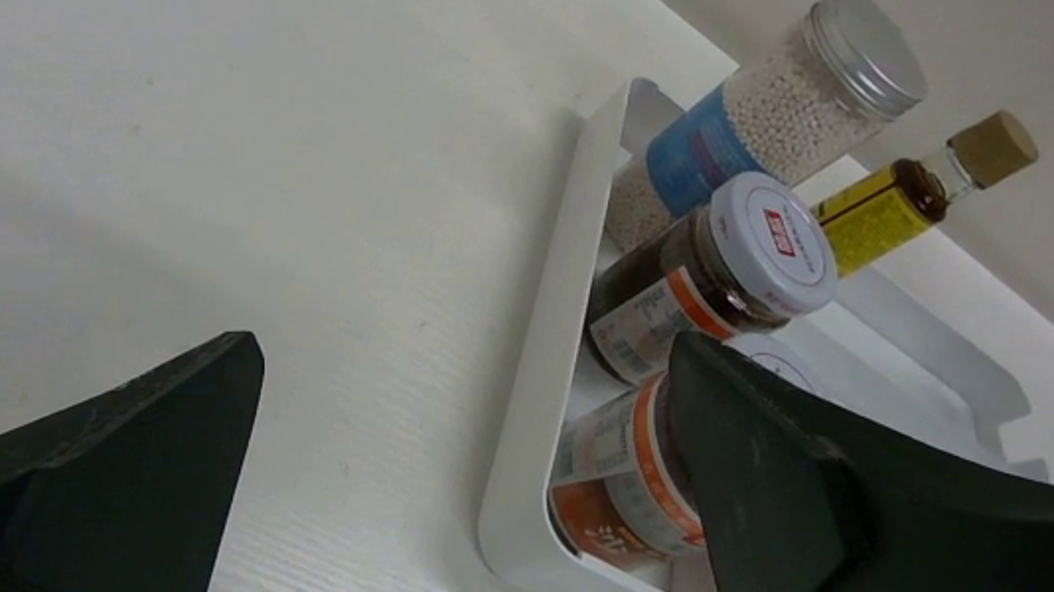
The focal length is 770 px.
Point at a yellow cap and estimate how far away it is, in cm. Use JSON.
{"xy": [995, 148], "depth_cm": 34.3}
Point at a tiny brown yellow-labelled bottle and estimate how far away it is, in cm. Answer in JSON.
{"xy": [889, 208], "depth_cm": 37.7}
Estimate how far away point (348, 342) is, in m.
0.29
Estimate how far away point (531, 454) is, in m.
0.27
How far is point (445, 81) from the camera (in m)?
0.39
